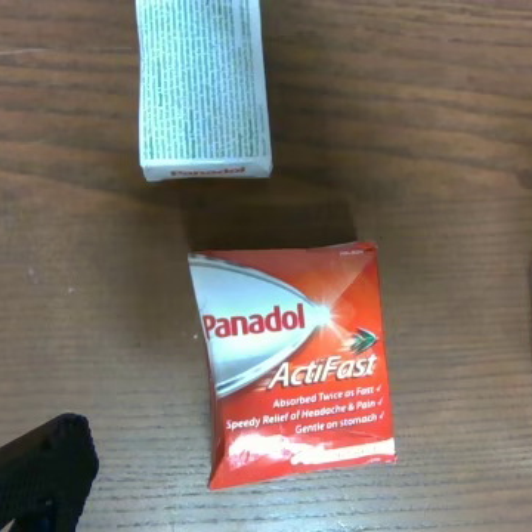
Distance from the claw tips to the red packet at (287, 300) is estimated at 78 mm.
